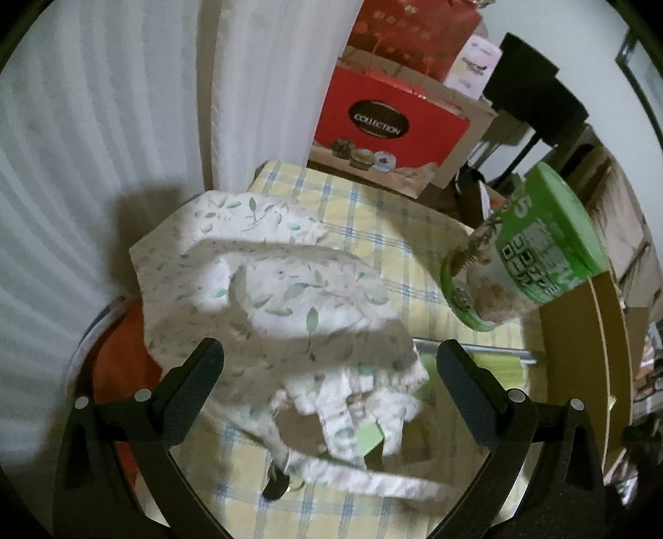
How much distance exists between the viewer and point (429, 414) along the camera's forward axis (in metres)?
0.169

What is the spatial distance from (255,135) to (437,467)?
32.0cm

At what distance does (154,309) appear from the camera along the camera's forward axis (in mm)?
151

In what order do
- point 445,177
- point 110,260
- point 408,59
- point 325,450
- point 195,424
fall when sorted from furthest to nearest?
1. point 445,177
2. point 408,59
3. point 110,260
4. point 195,424
5. point 325,450

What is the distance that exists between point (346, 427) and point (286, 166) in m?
0.252

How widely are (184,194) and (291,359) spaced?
0.212 m

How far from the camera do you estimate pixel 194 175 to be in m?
0.221

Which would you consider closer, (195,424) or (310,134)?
(195,424)

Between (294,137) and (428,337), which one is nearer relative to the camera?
(428,337)

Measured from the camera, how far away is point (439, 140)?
0.432 metres

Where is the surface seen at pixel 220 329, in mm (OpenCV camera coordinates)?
(-59, 34, 129)

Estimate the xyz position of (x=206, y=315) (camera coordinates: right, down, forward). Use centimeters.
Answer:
(-7.1, 2.8, 13.5)

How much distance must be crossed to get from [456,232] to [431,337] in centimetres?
14.1

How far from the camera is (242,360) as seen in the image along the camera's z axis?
0.115 metres

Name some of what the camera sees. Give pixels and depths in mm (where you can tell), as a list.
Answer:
- white curtain [103, 104]
- crumpled white leaf-print cloth bag [281, 307]: 121 mm
- orange stool seat [120, 365]: 218 mm

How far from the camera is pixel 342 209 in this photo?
9.85 inches

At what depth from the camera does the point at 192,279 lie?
0.146 m

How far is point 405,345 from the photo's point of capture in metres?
0.122
